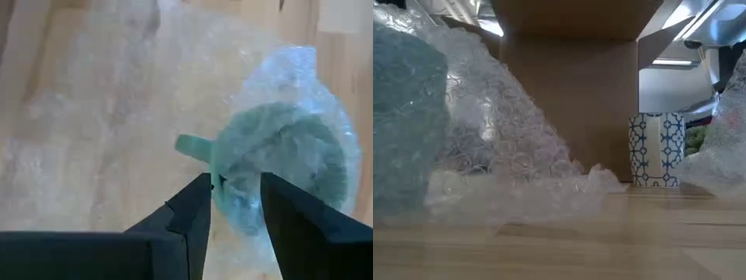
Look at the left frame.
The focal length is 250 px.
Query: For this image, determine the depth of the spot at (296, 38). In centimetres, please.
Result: Its depth is about 26.6 centimetres.
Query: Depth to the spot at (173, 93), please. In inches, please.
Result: Its depth is about 10.7 inches.
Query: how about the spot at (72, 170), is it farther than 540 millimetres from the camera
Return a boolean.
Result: False
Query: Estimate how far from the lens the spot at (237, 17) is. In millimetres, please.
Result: 279 millimetres or so.
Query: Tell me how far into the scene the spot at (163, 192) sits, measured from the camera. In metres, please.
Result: Somewhere near 0.255 metres.
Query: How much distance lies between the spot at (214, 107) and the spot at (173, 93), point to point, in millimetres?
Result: 47 millimetres
